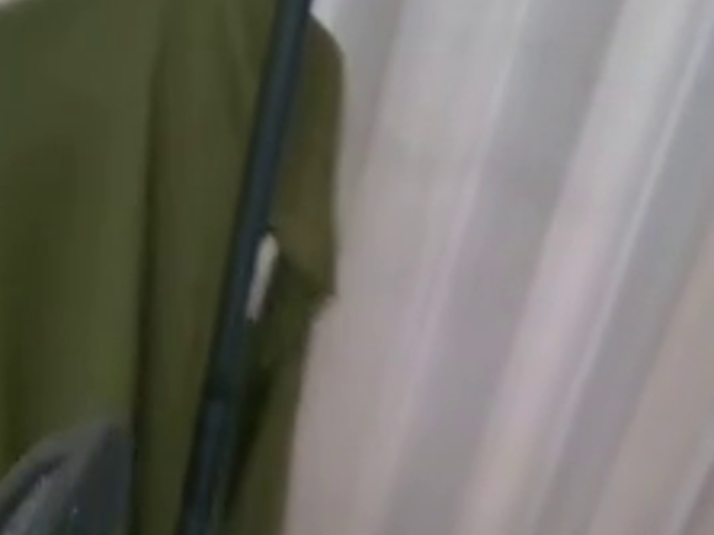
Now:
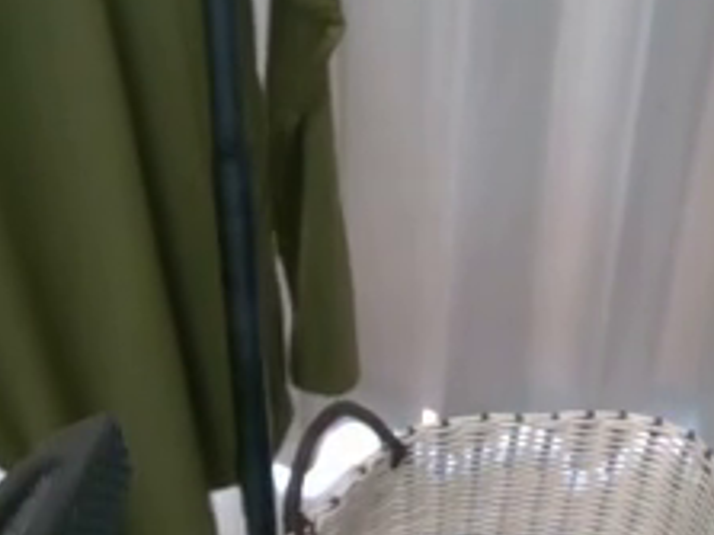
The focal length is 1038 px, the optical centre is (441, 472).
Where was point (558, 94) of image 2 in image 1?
[515, 353]
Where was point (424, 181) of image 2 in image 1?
[379, 400]
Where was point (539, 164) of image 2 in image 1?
[486, 409]
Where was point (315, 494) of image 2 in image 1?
out of view
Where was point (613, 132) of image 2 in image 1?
[557, 396]
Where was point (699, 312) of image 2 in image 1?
out of view
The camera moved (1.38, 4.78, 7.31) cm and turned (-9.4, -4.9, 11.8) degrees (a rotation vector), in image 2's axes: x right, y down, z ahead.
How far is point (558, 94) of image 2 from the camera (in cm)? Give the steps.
In image 1: (515, 353)
Lens distortion: small
Without the rotation = (515, 353) rotated by (9.4, 4.9, -11.8) degrees = (563, 152)
Disparity in y = 152 - 94 = 58 px
Pixels from centre = 152 - 472 = -320 px
Depth = (focal length * move down - pixels from centre * move ahead) / disparity = (1038 * 4.78 - (-320) * 7.31) / 58 = (4961.64 - (-2339.2)) / 58 = 7300.84 / 58 = 125.9 cm
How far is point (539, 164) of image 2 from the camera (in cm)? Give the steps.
In image 1: (486, 409)
Lens distortion: small
Without the rotation = (486, 409) rotated by (9.4, 4.9, -11.8) degrees = (545, 217)
Disparity in y = 217 - 164 = 53 px
Pixels from centre = 217 - 472 = -255 px
Depth = (focal length * move down - pixels from centre * move ahead) / disparity = (1038 * 4.78 - (-255) * 7.31) / 53 = (4961.64 - (-1864.05)) / 53 = 6825.69 / 53 = 128.8 cm
